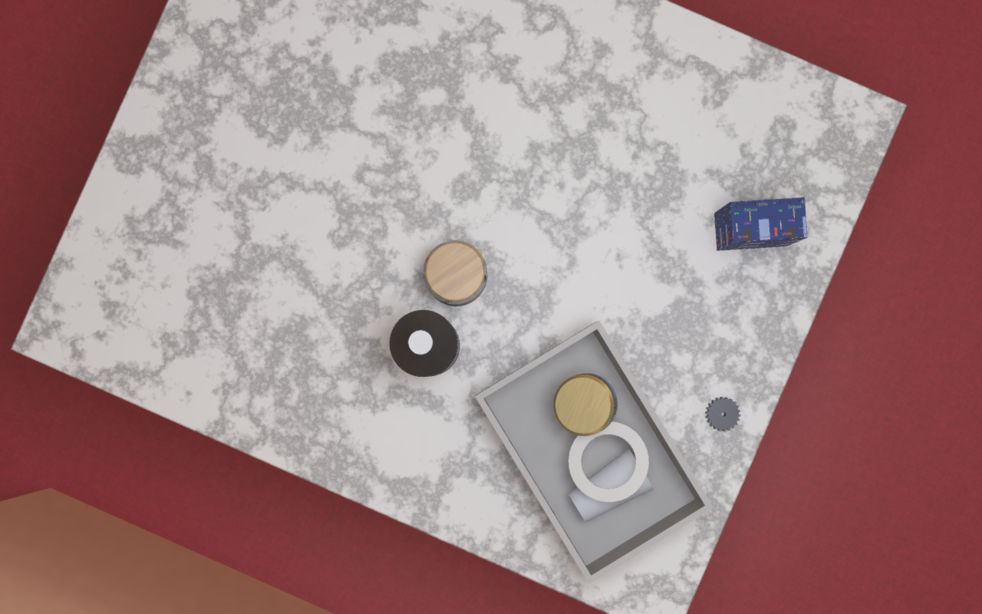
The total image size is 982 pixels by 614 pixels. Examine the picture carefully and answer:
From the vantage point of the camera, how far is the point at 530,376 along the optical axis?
7.965 feet

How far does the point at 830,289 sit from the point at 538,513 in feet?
3.144

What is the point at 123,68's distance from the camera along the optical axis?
3.142 metres

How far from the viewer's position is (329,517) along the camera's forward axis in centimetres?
311.1

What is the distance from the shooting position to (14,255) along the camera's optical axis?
3.129 m

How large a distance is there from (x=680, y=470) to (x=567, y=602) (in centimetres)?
82.5

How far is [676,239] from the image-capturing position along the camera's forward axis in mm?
2438

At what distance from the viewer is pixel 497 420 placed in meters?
2.387

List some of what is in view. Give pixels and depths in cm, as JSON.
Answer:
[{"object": "bottle", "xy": [424, 344], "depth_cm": 212.1}, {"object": "can", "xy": [585, 404], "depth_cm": 230.8}]

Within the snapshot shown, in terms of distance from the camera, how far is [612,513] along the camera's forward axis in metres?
2.420

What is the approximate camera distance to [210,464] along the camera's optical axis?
10.220 feet

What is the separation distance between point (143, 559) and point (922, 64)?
1.671 meters

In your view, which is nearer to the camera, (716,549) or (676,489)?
(676,489)

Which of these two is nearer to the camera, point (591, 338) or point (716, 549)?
point (591, 338)

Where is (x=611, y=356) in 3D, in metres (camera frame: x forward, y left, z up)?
(2.352, -0.169, -0.069)

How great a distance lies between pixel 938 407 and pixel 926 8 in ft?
2.445

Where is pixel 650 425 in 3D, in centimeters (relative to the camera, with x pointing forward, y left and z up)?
(242.1, -22.9, -17.0)

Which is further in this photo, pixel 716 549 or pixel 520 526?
pixel 716 549
